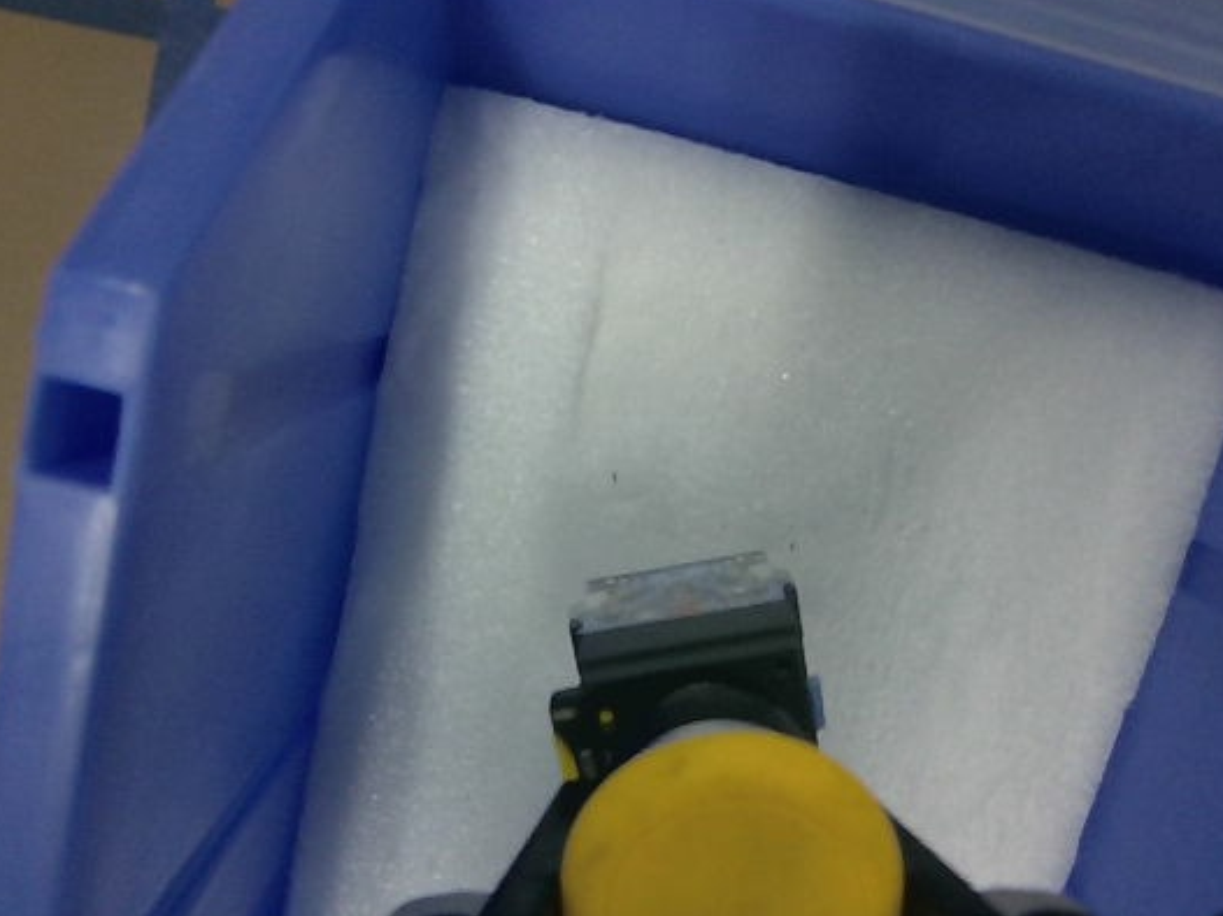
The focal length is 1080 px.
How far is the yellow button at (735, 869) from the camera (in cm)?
11.8
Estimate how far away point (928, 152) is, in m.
0.201
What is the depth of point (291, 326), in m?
0.156
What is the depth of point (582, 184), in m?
0.213
